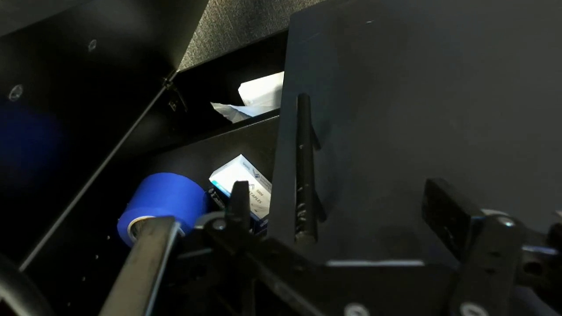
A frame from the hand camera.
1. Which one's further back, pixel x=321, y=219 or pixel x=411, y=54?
pixel x=411, y=54
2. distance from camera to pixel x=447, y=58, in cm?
30.3
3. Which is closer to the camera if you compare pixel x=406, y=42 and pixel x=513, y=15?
pixel x=513, y=15
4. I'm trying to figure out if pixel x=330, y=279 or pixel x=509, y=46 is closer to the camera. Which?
pixel x=330, y=279
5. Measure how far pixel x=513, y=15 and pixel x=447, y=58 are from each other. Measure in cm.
8.7
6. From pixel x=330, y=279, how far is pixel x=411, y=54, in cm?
32.1
